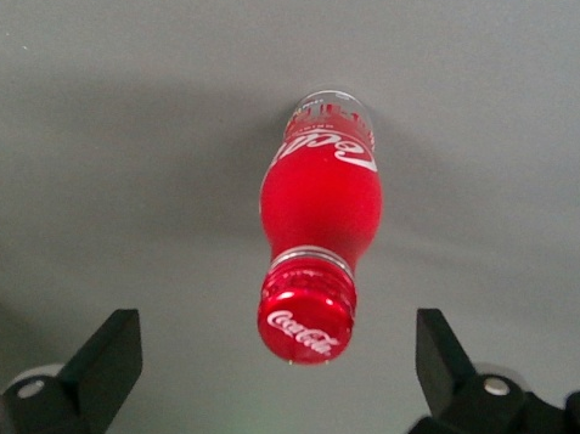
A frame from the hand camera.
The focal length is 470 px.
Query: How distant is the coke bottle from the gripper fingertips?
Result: 4.2 cm
